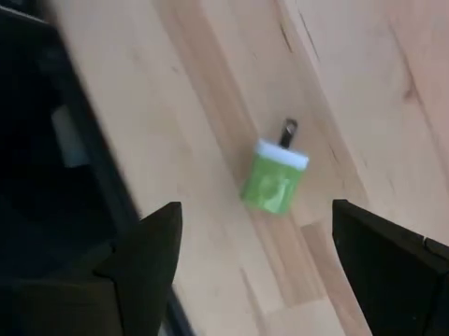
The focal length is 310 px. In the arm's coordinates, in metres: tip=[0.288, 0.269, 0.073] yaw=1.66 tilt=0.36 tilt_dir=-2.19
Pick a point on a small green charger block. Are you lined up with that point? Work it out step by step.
Small green charger block: at (279, 167)
Spot straight below the gripper: (283, 187)
Offset right in the picture ≈ -0.002 m
Offset up in the picture ≈ 0.010 m
Picture right, in the arm's axes = (cos(yaw), sin(yaw)) = (cos(1.66), sin(1.66)) = (-0.089, 0.996)
Picture up, in the arm's axes = (-sin(yaw), cos(yaw)) = (-0.996, -0.089)
Move = offset right × picture right + offset up × picture up = -0.002 × (-0.089, 0.996) + 0.010 × (-0.996, -0.089) = (-0.010, -0.003) m
Goal = tip + move = (0.288, 0.269) + (-0.010, -0.003) = (0.278, 0.266) m
Distance to move = √((-0.010)² + (-0.003)²) = 0.010 m
Lined up (within 0.02 m)? 0.010 < 0.02, so yes
